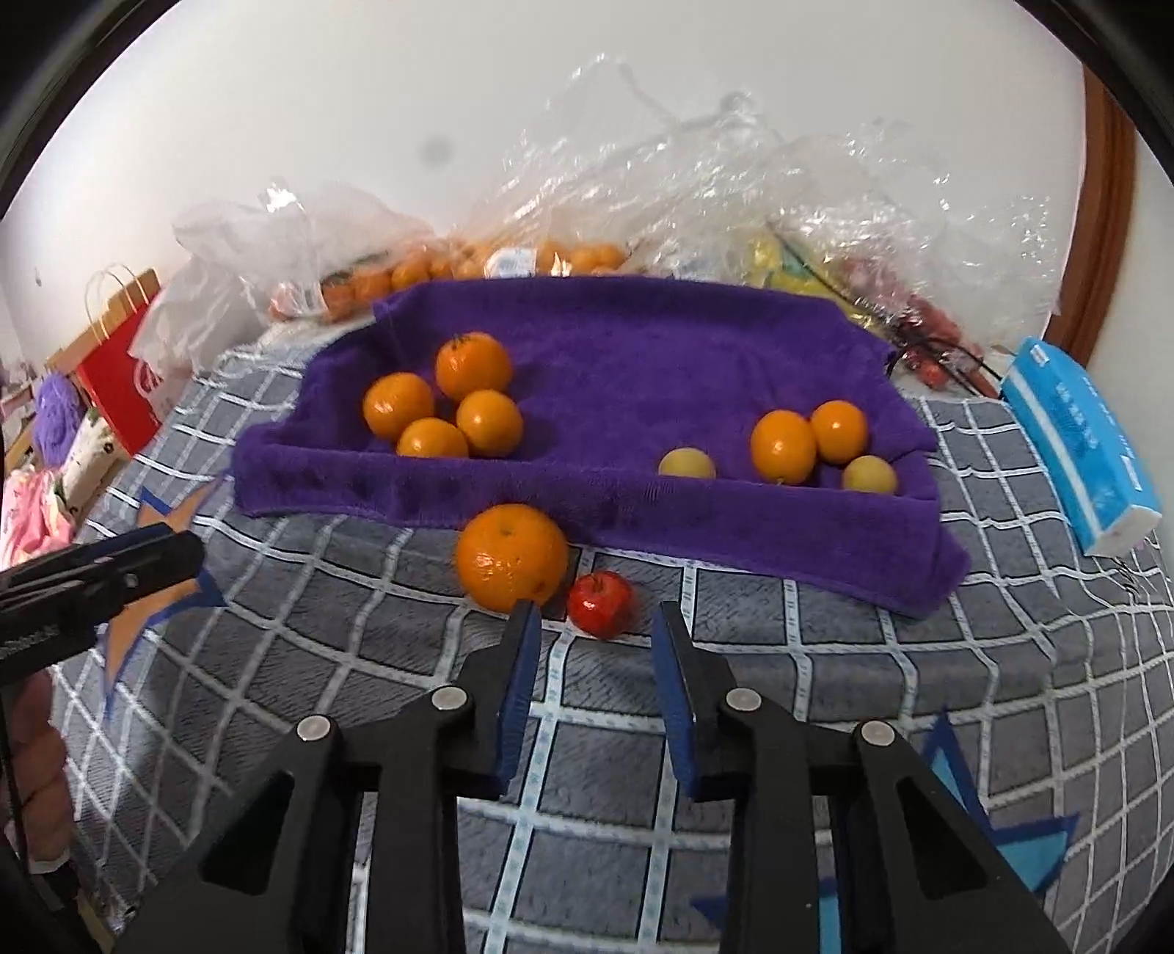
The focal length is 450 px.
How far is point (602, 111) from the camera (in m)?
0.276
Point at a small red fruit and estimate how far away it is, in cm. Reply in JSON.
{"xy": [601, 603], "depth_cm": 15.5}
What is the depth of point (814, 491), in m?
0.160
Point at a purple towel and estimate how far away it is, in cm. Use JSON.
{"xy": [632, 367], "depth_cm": 27.6}
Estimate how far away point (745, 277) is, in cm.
30.8
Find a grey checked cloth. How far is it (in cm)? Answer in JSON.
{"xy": [308, 647], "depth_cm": 15.5}
